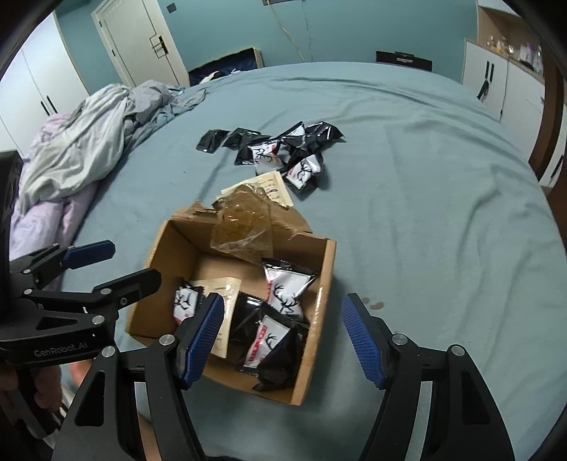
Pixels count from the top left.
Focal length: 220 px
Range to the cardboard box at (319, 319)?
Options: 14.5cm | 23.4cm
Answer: 14.5cm
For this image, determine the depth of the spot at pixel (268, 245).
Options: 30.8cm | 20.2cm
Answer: 20.2cm
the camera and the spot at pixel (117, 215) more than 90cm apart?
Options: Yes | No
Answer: No
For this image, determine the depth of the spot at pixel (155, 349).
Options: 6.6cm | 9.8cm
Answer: 6.6cm
